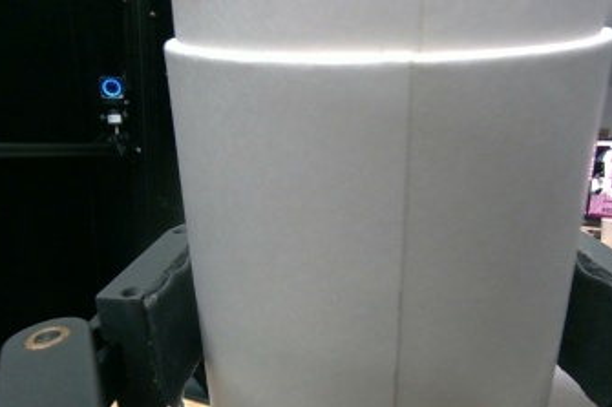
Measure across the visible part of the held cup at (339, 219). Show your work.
Actual size ≈ 5.8 cm
Endpoints: (187, 219), (580, 219)
Size in the image = 580 - 187 = 393 px
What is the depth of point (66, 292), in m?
1.313
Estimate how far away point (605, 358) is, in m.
0.070
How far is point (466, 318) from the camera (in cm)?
5.3
